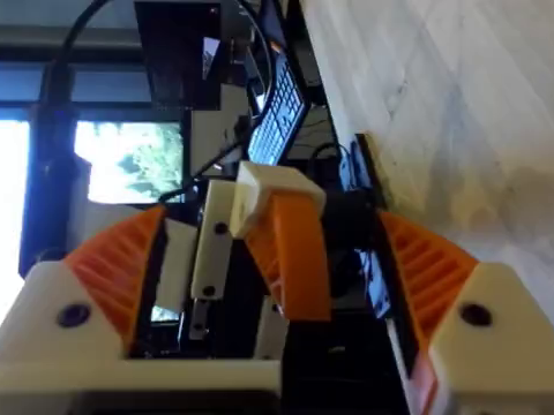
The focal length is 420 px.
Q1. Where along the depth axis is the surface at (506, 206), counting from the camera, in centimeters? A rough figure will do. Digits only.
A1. 26

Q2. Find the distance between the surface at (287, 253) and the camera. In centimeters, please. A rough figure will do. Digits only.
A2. 17

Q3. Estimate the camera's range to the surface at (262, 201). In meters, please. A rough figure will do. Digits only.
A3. 0.19

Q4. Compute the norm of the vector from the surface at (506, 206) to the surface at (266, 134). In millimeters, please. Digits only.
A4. 719

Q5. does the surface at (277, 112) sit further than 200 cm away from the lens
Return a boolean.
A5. false

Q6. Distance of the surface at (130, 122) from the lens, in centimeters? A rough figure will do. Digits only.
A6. 296

